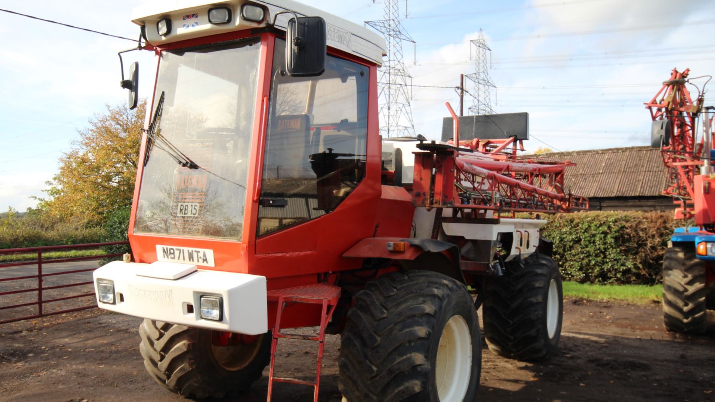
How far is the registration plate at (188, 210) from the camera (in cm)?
399.6
